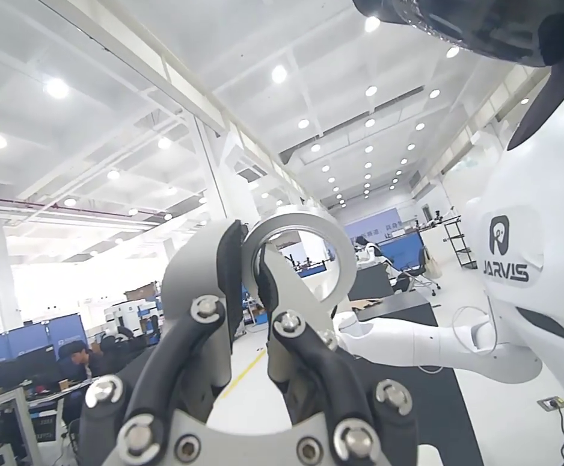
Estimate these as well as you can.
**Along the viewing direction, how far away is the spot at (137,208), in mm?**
7197 millimetres.

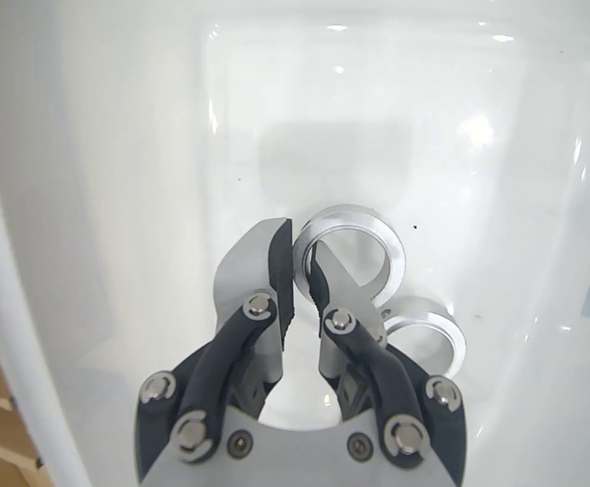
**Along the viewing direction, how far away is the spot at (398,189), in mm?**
133 millimetres.

